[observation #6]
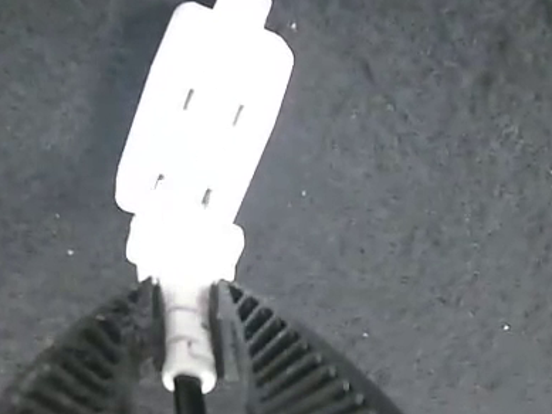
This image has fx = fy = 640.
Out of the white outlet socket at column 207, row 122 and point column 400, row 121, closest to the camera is the white outlet socket at column 207, row 122.
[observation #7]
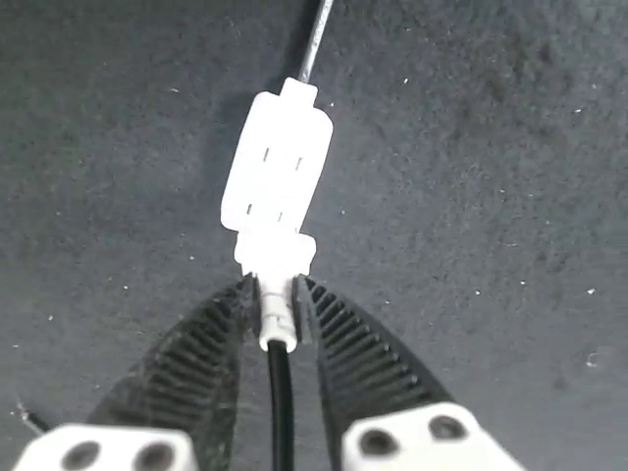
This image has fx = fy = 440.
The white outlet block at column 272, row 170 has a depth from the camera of 155 millimeters.
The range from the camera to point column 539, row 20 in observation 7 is 162 millimeters.
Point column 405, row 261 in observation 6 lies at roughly 196 millimeters from the camera.
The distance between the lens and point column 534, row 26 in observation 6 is 166 millimeters.
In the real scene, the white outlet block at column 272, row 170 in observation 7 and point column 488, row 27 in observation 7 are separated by 93 millimeters, point to point.
